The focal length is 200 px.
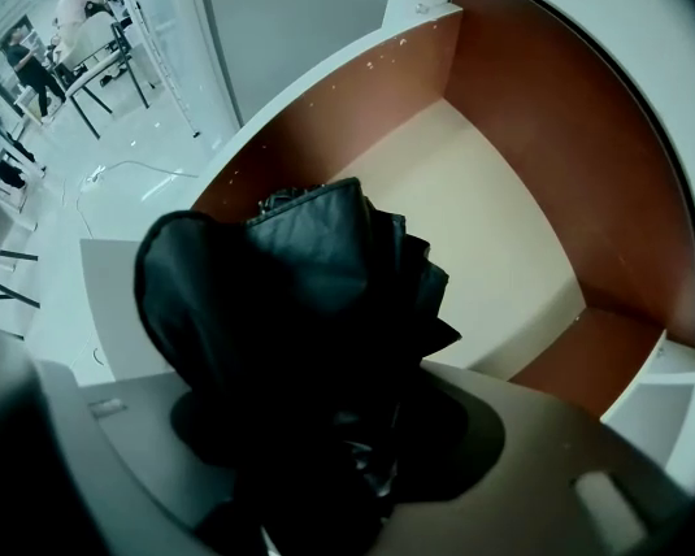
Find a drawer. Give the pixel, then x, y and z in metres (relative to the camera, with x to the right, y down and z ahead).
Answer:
[494, 247], at (0.147, -0.028, 0.170)

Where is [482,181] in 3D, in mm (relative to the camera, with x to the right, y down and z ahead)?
(140, -97, 165)

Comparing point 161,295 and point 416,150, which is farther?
point 416,150

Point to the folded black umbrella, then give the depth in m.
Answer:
(312, 299), 0.089 m

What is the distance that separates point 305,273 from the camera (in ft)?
0.291

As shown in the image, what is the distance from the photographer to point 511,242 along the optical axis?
16.6cm

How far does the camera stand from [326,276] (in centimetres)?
8.8

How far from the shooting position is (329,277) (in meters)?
0.088

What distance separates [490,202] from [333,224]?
0.182 m

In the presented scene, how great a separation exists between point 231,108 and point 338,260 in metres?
0.462

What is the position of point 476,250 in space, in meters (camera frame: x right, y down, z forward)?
(0.127, -0.026, 0.173)

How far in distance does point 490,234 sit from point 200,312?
231 mm

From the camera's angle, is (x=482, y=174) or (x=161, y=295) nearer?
(x=161, y=295)

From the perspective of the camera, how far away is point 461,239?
6.87 inches

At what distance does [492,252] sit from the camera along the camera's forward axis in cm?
17.0

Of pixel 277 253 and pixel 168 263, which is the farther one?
pixel 277 253

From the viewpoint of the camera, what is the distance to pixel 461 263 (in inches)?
6.95

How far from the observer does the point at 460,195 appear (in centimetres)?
17.1

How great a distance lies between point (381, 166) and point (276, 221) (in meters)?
0.151
